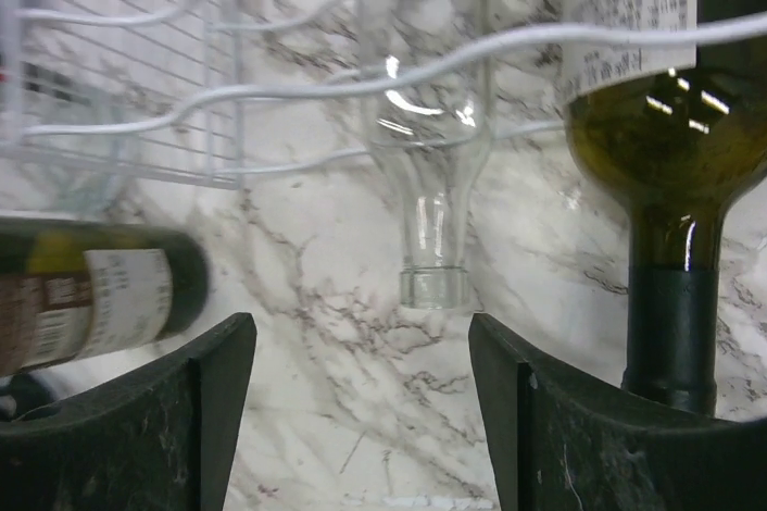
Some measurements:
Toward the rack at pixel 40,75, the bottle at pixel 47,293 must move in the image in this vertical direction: up.
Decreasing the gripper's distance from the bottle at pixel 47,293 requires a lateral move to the left.
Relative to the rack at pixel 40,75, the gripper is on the right.
